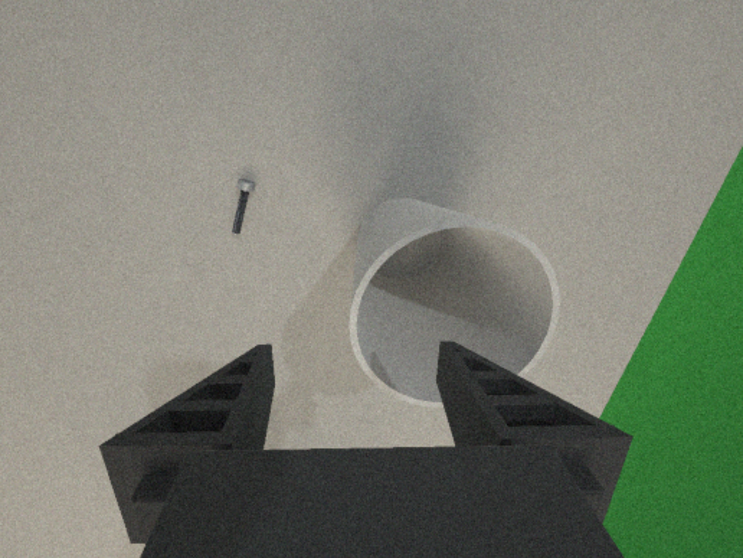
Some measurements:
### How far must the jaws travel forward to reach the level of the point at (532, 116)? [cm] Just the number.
15.1

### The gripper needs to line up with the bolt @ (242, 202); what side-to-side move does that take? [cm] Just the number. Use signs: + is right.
-6.9

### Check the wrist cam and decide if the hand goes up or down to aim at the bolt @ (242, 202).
up

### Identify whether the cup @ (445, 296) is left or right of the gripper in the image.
right

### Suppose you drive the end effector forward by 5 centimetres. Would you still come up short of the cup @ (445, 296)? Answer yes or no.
Yes.

